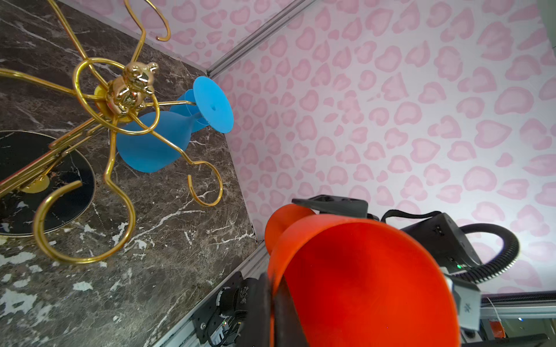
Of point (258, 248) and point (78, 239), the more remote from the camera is point (258, 248).
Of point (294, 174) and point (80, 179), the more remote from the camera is point (294, 174).
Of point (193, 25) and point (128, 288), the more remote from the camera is point (193, 25).
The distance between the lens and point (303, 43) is 70.8 centimetres.
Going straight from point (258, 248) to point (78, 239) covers 55.3 centimetres.
